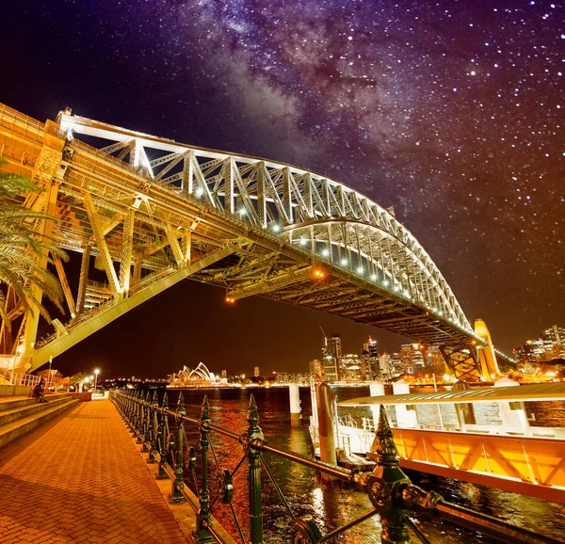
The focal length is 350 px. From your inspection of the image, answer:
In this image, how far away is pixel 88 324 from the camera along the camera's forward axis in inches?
603

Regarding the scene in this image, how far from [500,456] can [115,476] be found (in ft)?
40.2

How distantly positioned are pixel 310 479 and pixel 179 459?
1381cm

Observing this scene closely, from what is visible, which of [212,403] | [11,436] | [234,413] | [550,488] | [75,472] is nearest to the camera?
[75,472]

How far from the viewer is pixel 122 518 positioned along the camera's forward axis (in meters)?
4.17

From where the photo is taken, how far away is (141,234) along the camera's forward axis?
25.6 m

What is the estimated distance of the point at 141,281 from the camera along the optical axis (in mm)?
18984

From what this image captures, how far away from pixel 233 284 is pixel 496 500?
29.2 metres

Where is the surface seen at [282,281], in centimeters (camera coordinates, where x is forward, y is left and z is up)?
(3478, 5, -97)

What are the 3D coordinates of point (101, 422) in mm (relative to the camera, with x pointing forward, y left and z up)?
(14312, 7346, -6087)

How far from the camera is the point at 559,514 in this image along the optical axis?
41.0 feet

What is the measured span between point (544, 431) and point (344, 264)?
26.9 meters

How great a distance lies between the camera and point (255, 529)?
8.48ft

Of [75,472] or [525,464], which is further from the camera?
[525,464]

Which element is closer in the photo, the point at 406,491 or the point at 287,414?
the point at 406,491

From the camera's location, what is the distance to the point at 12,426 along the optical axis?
29.6 ft

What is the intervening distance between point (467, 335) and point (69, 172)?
222 ft

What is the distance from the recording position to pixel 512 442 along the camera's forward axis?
38.1 feet

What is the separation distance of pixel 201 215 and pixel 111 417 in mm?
11594

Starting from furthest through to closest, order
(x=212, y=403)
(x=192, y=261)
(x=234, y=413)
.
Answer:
(x=212, y=403) → (x=234, y=413) → (x=192, y=261)

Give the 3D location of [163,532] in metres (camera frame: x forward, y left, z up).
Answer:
(3.78, 1.27, -2.78)

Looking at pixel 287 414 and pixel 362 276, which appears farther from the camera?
pixel 287 414

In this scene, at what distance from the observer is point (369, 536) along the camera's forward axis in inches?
420
